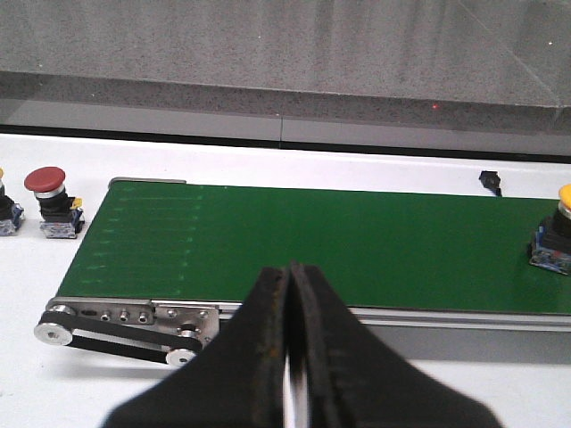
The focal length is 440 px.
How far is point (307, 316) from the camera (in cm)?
9.1
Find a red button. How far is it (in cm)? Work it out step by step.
Pixel: (46, 178)
Endpoints: (25, 179), (63, 179)
Size in pixels = 63 − 25 = 38 px
Real size ≈ 3.6 cm
Distance = focal length × real size ÷ size in pixels = 440 × 3.6 ÷ 38 = 41.7 cm
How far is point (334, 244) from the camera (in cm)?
40.3
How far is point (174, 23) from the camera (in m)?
0.752
